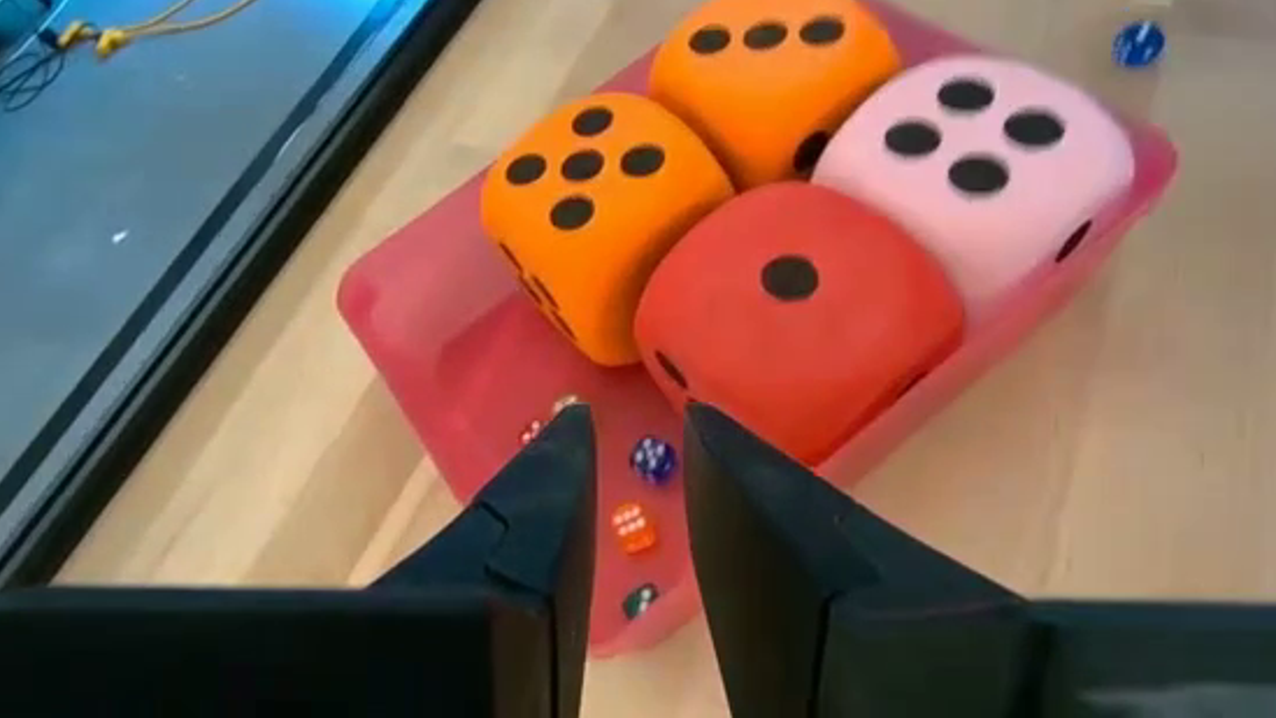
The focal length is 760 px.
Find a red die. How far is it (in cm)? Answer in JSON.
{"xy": [798, 314], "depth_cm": 22.5}
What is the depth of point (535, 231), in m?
0.276
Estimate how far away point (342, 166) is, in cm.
46.4
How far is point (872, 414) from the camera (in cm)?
21.6
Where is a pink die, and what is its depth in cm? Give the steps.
Position in the image: (979, 149)
Edges: (887, 84), (1076, 245)
Span in pixels = √((1076 − 887)² + (245 − 84)²) = 248 px
True span ≈ 8.4 cm
Depth = focal length × true span ÷ span in pixels = 760 × 8.4 ÷ 248 = 25.7 cm
